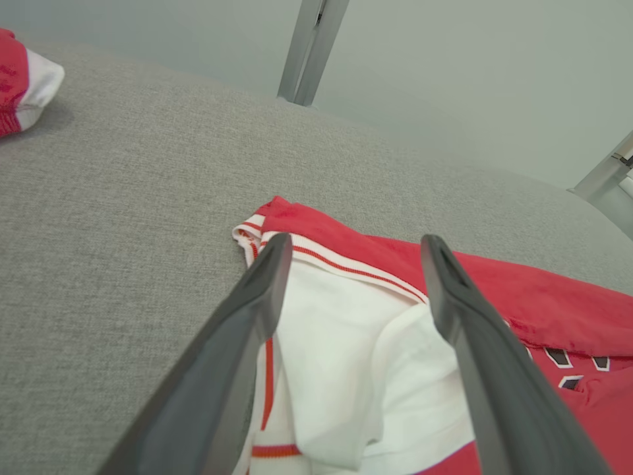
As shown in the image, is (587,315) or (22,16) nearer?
(587,315)

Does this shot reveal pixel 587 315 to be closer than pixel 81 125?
No

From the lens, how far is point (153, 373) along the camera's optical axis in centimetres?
14.2

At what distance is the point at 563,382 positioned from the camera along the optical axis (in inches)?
8.04

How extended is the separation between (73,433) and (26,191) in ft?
0.417

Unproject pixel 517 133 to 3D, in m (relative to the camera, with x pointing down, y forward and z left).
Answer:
(-0.284, 0.813, -0.550)

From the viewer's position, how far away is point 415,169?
352 mm

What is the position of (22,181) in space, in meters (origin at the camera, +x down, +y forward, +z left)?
(-0.030, 0.179, 0.157)

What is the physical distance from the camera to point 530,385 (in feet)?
0.187

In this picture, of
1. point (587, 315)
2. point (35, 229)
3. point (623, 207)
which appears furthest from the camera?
point (623, 207)

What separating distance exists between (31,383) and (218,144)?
0.605 ft

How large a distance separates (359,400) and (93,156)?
0.685 ft

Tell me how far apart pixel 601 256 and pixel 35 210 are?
1.809 ft

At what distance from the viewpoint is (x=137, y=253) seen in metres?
0.173

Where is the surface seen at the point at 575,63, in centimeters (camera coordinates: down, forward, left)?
(-41.9, 68.2, -62.0)

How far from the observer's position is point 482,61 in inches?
25.96

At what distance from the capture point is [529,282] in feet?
0.814

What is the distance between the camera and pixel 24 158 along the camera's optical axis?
190 mm

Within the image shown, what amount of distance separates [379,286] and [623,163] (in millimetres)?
4710

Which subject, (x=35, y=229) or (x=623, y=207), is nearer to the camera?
(x=35, y=229)

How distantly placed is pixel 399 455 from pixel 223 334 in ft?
0.347

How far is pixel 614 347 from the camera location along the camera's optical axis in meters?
0.236

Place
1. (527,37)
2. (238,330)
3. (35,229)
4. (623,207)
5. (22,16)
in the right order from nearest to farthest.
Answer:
(238,330) < (35,229) < (22,16) < (527,37) < (623,207)
